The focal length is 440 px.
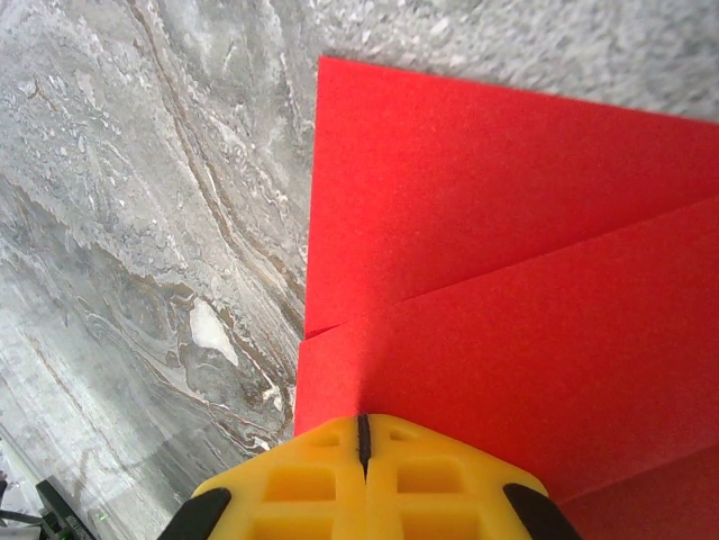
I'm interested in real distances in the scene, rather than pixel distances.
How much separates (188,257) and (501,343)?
0.09 meters

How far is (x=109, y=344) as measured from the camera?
183 millimetres

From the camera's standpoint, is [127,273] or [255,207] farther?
[127,273]

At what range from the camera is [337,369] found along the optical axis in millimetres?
95

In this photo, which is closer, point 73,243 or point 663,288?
point 663,288

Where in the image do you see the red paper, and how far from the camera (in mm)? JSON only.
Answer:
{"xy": [506, 259], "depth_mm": 66}

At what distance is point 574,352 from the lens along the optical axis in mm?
63

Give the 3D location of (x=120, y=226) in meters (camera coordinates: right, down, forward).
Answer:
(-0.076, -0.014, 0.137)

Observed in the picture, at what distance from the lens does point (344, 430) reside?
0.270ft

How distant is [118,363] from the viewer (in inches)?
7.24

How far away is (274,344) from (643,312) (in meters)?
0.08

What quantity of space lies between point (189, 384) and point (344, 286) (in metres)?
0.09

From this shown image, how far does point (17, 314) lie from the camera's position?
10.75 inches

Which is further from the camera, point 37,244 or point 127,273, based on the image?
point 37,244

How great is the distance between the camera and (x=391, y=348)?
0.275ft

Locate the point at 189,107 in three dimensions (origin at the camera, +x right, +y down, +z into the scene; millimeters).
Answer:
(-38, -36, 96)

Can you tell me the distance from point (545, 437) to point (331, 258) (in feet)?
0.16

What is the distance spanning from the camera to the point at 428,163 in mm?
67
